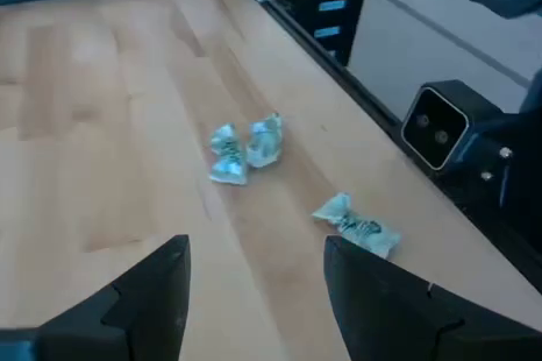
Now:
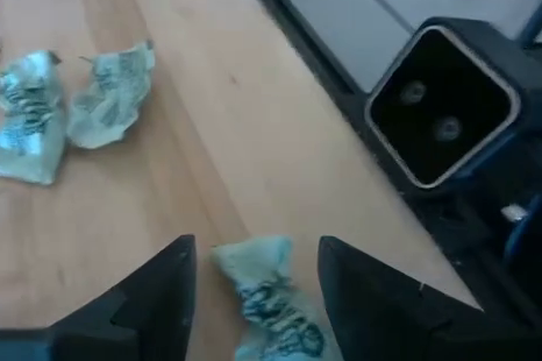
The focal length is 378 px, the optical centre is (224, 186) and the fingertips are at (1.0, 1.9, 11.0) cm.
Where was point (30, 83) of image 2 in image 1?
[226, 140]
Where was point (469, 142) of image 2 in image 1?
[452, 142]
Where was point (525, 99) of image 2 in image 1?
[472, 118]
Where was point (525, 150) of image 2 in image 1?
[483, 142]
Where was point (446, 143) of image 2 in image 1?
[443, 144]
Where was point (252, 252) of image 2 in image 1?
[332, 204]
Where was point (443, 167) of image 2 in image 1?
[444, 157]
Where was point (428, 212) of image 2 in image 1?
[445, 185]
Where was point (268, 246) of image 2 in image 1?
[337, 199]
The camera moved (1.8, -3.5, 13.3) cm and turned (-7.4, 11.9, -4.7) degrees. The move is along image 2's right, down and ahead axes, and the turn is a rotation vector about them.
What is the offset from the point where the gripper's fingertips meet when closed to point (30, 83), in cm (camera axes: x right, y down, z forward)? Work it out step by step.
Same point in image 1: (226, 140)
Lens distortion: small
With the camera's turn undone = (226, 140) rotated by (7.4, -11.9, 4.7) degrees = (152, 85)
Disparity in x = 152 - 30 = 122 px
Pixels from centre = 152 - 224 = -72 px
Depth = (focal length · move right - pixels from centre · move ahead) / disparity = (378 · 1.8 - (-72) · 13.3) / 122 = (680.4 - (-957.6)) / 122 = 1638 / 122 = 13.4 cm
Right of the camera = (x - centre x) · depth / focal length = (30 - 224) · 13.4 / 378 = -6.9 cm
Down from the camera = (y - centre y) · depth / focal length = (83 - 186) · 13.4 / 378 = -3.7 cm
Offset = (right, down, depth) - fingertips = (-6.9, -3.7, 13.4) - (1.0, 1.9, 11.0) = (-7.9, -5.6, 2.4) cm
If I closed now, would that point be between the fingertips? no
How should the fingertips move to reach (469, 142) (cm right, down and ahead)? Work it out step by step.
Same point in image 1: (452, 142)
Lens distortion: small
With the camera's turn undone = (452, 142) rotated by (7.4, -11.9, 4.7) degrees = (363, 113)
Disparity in x = 363 - 469 = -106 px
Pixels from centre = 363 - 224 = 139 px
Depth = (focal length · move right - pixels from centre · move ahead) / disparity = (378 · 1.8 - 139 · 13.3) / (-106) = (680.4 - 1848.7) / (-106) = -1168.3 / (-106) = 11.0 cm
Right of the camera = (x - centre x) · depth / focal length = (469 - 224) · 11.0 / 378 = 7.1 cm
Down from the camera = (y - centre y) · depth / focal length = (142 - 186) · 11.0 / 378 = -1.3 cm
Offset = (right, down, depth) - fingertips = (7.1, -1.3, 11.0) - (1.0, 1.9, 11.0) = (6.1, -3.2, 0.0) cm
If I closed now, would that point be between the fingertips? no
